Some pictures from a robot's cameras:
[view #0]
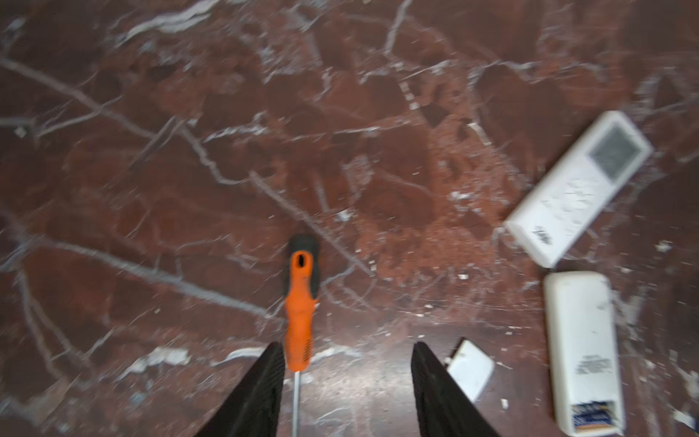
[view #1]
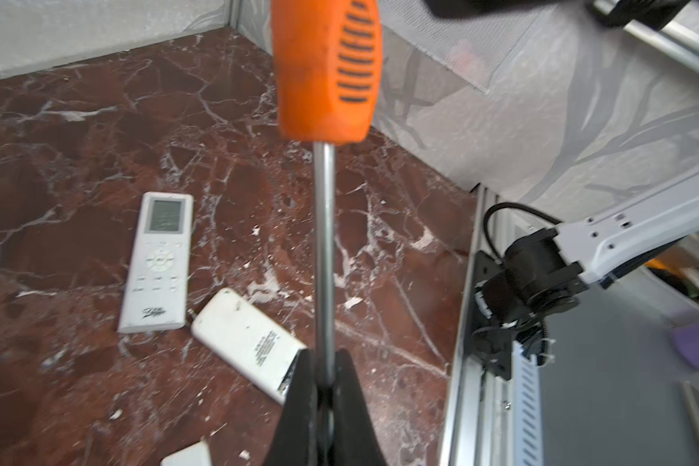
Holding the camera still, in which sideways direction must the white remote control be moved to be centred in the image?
right
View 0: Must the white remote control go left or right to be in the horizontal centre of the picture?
left
